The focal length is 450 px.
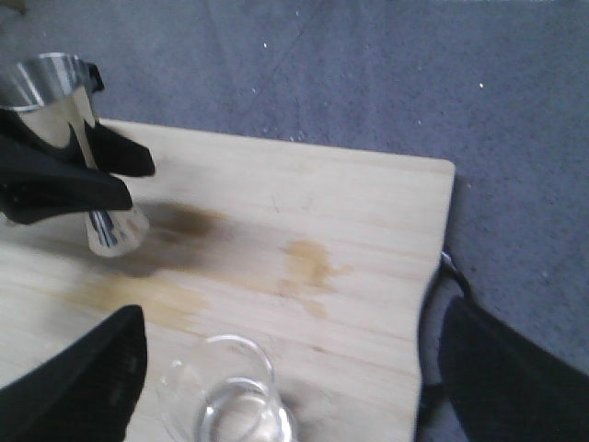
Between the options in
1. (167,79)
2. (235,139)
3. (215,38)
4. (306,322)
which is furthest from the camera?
(215,38)

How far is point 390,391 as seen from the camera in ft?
0.777

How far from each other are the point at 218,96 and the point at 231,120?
5.3 centimetres

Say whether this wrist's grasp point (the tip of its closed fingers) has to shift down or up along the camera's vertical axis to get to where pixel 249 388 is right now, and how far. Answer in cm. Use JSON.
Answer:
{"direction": "down", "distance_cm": 6.6}

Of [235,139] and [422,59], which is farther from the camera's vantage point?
[422,59]

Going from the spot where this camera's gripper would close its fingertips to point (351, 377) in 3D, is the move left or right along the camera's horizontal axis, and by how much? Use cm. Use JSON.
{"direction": "right", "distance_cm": 2.8}

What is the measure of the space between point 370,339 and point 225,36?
487 mm

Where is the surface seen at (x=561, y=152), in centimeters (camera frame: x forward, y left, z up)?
(36.9, -21.4, 4.8)

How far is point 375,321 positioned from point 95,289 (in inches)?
7.65

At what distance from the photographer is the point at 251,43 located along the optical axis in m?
0.583

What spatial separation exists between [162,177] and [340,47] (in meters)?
0.281

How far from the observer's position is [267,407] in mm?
241

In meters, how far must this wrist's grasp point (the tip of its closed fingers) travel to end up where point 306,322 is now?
0.160

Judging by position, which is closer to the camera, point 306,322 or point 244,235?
point 306,322

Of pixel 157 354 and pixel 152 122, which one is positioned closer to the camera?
pixel 157 354

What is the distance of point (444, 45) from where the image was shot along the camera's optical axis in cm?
51.2

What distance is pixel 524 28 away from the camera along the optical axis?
51.2 centimetres

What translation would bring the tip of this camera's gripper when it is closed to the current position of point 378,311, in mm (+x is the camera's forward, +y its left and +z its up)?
(154, -48, -28)

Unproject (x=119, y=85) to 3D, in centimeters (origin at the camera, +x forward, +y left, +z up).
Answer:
(55.6, 21.9, 15.4)

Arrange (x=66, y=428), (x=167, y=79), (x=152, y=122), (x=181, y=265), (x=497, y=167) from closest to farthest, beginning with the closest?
1. (x=66, y=428)
2. (x=181, y=265)
3. (x=497, y=167)
4. (x=152, y=122)
5. (x=167, y=79)

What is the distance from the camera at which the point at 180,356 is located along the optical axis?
269 millimetres

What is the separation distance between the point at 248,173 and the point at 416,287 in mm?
171

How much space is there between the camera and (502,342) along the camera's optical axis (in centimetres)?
9.1

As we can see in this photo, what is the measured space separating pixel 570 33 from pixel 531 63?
75 millimetres

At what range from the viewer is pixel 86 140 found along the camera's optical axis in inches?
9.69

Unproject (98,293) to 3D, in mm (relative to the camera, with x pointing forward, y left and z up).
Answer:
(314, 138, -57)

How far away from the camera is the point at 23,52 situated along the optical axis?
661 millimetres
